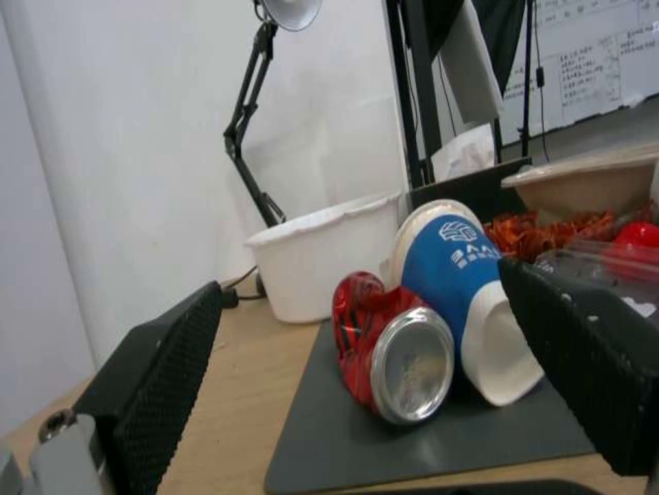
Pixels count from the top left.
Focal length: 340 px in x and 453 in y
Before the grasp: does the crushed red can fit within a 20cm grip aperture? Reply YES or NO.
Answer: YES.
